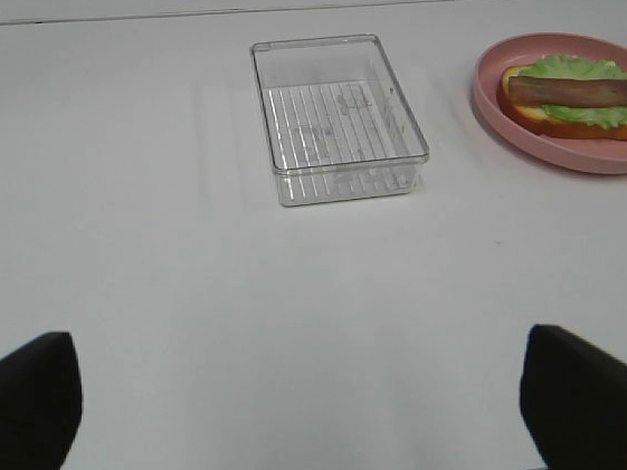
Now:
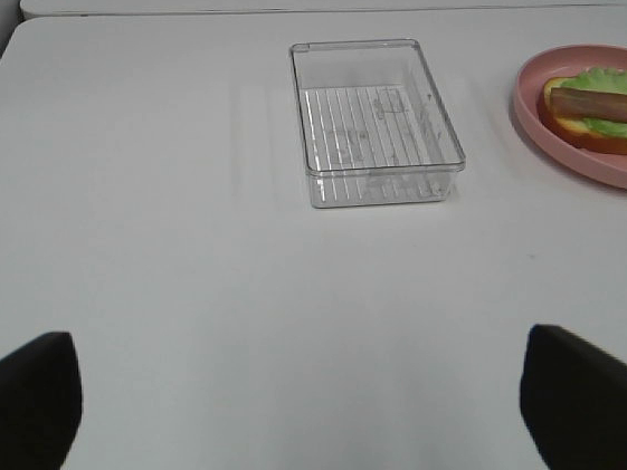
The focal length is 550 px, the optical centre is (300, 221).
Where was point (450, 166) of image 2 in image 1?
[415, 159]
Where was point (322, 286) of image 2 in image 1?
[295, 284]
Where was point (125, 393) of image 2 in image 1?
[99, 405]
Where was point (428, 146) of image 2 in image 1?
[393, 140]
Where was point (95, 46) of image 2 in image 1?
[51, 53]
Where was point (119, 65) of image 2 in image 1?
[77, 71]
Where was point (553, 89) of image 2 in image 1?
[512, 78]
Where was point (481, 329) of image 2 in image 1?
[452, 317]
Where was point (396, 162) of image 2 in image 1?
[362, 157]
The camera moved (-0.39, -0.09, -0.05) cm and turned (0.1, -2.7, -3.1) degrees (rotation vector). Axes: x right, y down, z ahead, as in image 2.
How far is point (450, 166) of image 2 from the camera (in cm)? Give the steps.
In image 1: (415, 159)
Lens distortion: small
With the camera's turn undone = (415, 159) rotated by (-0.1, 2.7, 3.1) degrees = (446, 166)
Parallax in x = 446 - 450 = -4 px, too small to triangulate
Estimated depth ~ 45.0 cm
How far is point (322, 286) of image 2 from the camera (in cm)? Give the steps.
In image 1: (295, 284)
Lens distortion: small
With the camera's turn undone = (295, 284) rotated by (-0.1, 2.7, 3.1) degrees = (317, 285)
Parallax in x = 317 - 322 = -5 px, too small to triangulate
Estimated depth ~ 42.8 cm
